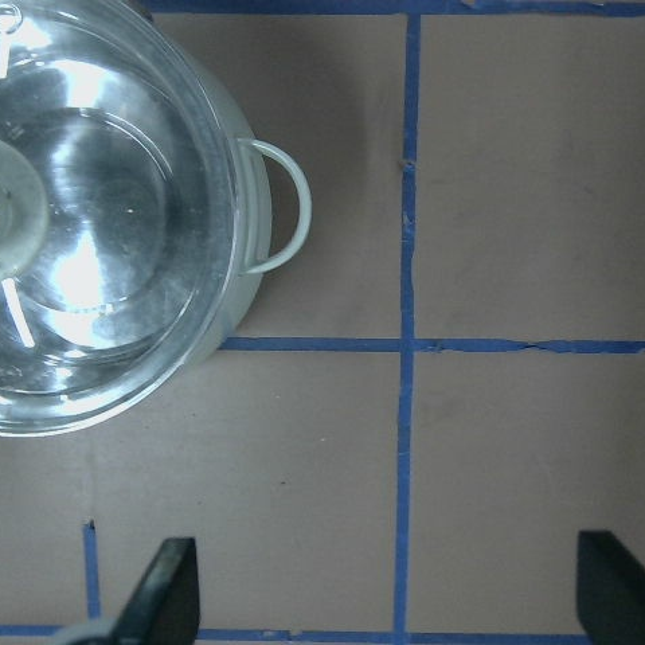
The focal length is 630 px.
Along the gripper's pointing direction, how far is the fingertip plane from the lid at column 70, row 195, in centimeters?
23.6 centimeters
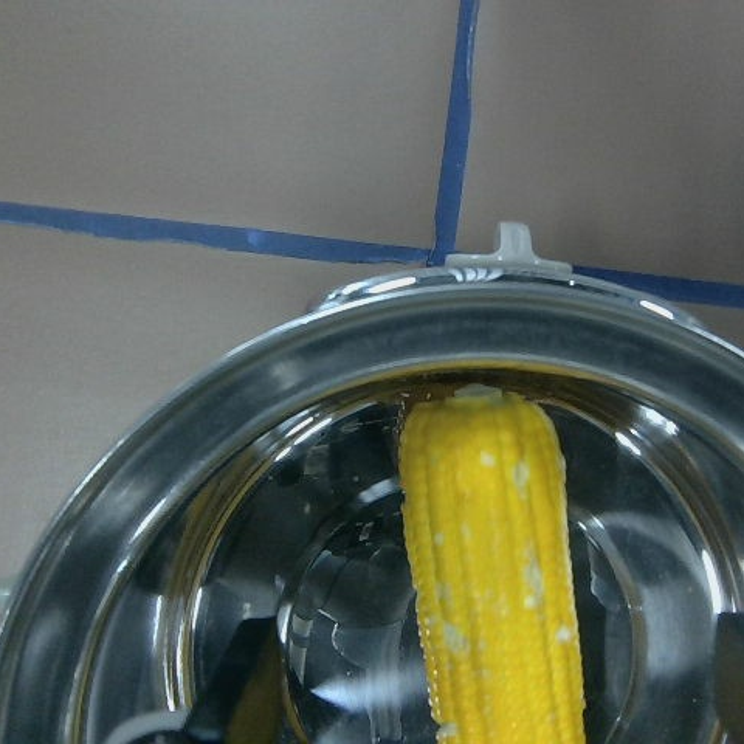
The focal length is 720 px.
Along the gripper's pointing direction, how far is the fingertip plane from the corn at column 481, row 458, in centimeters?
4.0 centimeters
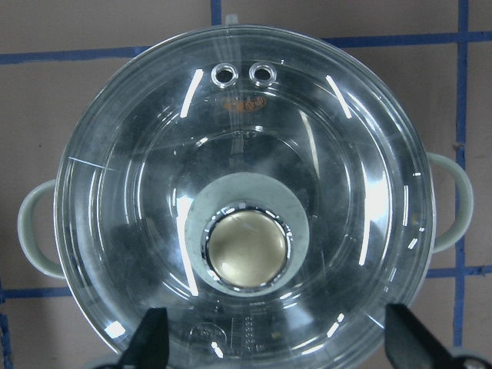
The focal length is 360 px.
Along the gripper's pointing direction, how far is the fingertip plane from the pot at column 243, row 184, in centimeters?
3.9 centimeters
